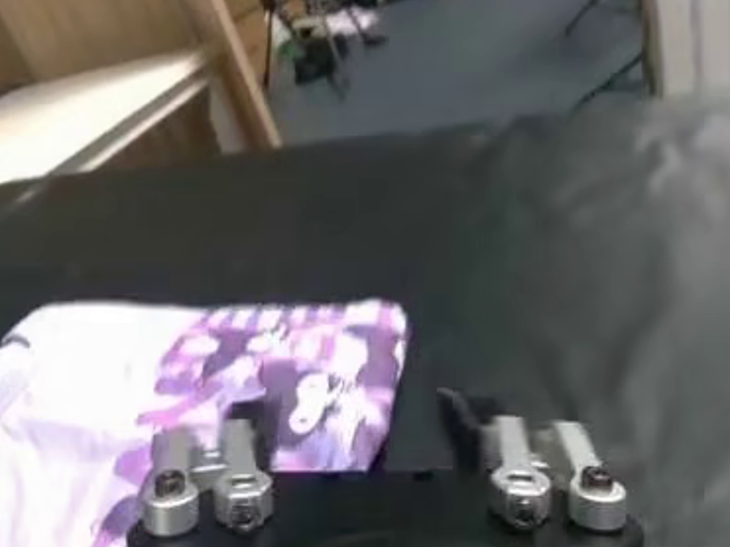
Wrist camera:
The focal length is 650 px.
The camera is separated from the spot at (538,396) by twenty-nine centimetres.
The distance separating the spot at (538,396) and the spot at (477,376) is roughly three centimetres.
Looking through the camera, the spot at (315,288) is about forty-one centimetres away.
The distance separating the spot at (437,486) and the spot at (221,303) is roughly twenty-nine centimetres.
Measured from the camera, the spot at (437,486) is seventeen centimetres away.
The actual distance between the spot at (422,264) and the spot at (357,87) is close to three hundred nineteen centimetres.
